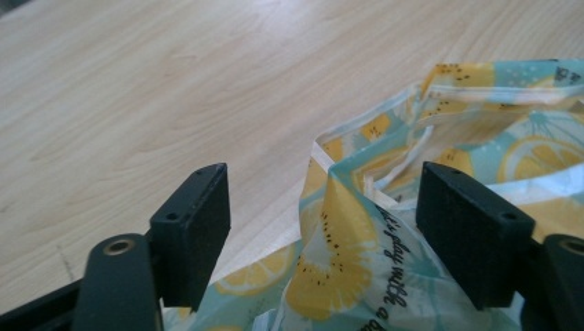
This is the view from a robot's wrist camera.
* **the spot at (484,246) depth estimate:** 7.0 centimetres
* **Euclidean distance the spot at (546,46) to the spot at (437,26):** 8.9 centimetres
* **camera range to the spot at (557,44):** 25.1 centimetres
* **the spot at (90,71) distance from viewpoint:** 27.2 centimetres
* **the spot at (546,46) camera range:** 25.0 centimetres
